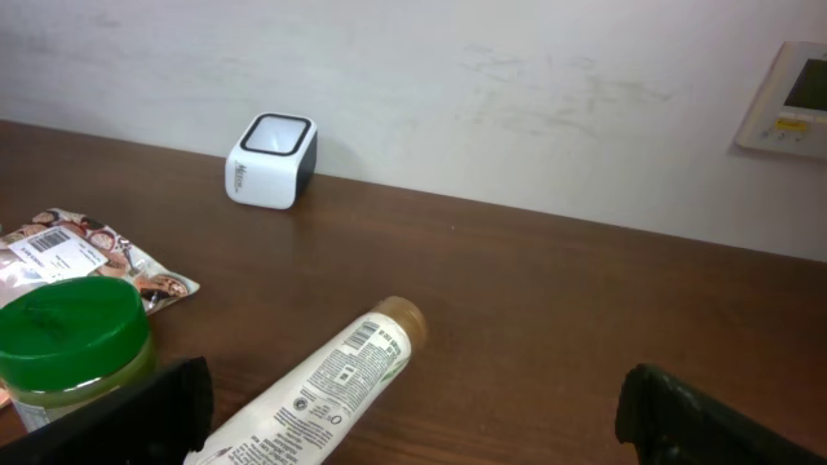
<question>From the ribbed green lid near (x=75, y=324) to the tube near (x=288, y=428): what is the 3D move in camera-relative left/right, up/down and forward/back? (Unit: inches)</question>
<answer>right 4.2, down 2.4, forward 0.6</answer>
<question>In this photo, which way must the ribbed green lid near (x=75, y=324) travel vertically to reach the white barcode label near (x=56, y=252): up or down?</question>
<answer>up</answer>
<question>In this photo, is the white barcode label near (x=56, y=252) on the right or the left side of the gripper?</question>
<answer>left</answer>
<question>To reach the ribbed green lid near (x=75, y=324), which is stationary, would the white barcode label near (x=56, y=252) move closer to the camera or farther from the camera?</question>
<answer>closer</answer>
